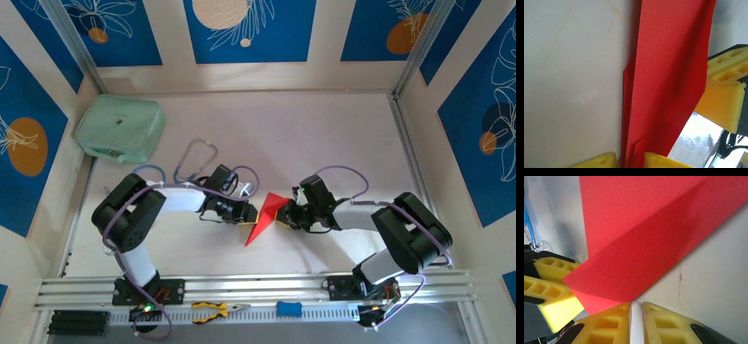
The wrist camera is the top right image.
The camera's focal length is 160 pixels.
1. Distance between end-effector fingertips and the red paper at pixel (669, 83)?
5.6 centimetres.
